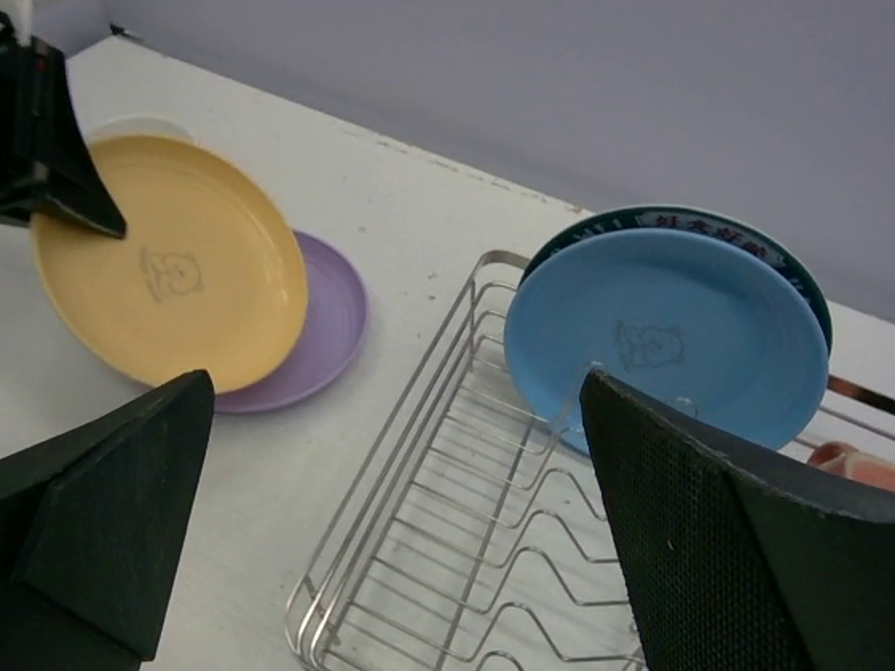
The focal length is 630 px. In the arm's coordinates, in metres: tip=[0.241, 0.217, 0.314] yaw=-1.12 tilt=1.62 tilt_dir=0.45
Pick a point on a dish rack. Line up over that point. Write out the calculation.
Dish rack: at (465, 528)
Spot straight below the gripper: (347, 668)
Offset right in the image ≈ 0.077 m
Offset up in the image ≈ 0.088 m
Image right, in the arm's axes = (cos(yaw), sin(yaw)) = (cos(-1.12), sin(-1.12)) = (0.436, -0.900)
Image up, in the arm's axes = (-sin(yaw), cos(yaw)) = (0.900, 0.436)
Move = offset right · image right + offset up · image up = 0.077 · (0.436, -0.900) + 0.088 · (0.900, 0.436) = (0.113, -0.031) m
New position = tip + move = (0.241, 0.217) + (0.113, -0.031) = (0.354, 0.186) m
Length of the move = √(0.113² + (-0.031)²) = 0.117 m
Lined up to begin with (within 0.02 m)? 0.117 ≥ 0.02, so no
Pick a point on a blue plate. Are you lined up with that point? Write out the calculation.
Blue plate: at (664, 337)
Spot straight below the gripper: (347, 668)
Offset right in the image ≈ 0.198 m
Offset up in the image ≈ 0.174 m
Image right, in the arm's axes = (cos(yaw), sin(yaw)) = (cos(-1.12), sin(-1.12)) = (0.436, -0.900)
Image up, in the arm's axes = (-sin(yaw), cos(yaw)) = (0.900, 0.436)
Move = offset right · image right + offset up · image up = 0.198 · (0.436, -0.900) + 0.174 · (0.900, 0.436) = (0.243, -0.102) m
New position = tip + move = (0.241, 0.217) + (0.243, -0.102) = (0.484, 0.115) m
Length of the move = √(0.243² + (-0.102)²) = 0.264 m
Lined up (within 0.02 m)? 0.264 ≥ 0.02, so no
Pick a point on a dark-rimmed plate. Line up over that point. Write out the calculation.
Dark-rimmed plate: at (795, 266)
Spot straight below the gripper: (347, 668)
Offset right in the image ≈ 0.240 m
Offset up in the image ≈ 0.165 m
Image right, in the arm's axes = (cos(yaw), sin(yaw)) = (cos(-1.12), sin(-1.12)) = (0.436, -0.900)
Image up, in the arm's axes = (-sin(yaw), cos(yaw)) = (0.900, 0.436)
Move = offset right · image right + offset up · image up = 0.240 · (0.436, -0.900) + 0.165 · (0.900, 0.436) = (0.253, -0.144) m
New position = tip + move = (0.241, 0.217) + (0.253, -0.144) = (0.494, 0.073) m
Length of the move = √(0.253² + (-0.144)²) = 0.291 m
Lined up to begin with (within 0.02 m)? 0.291 ≥ 0.02, so no
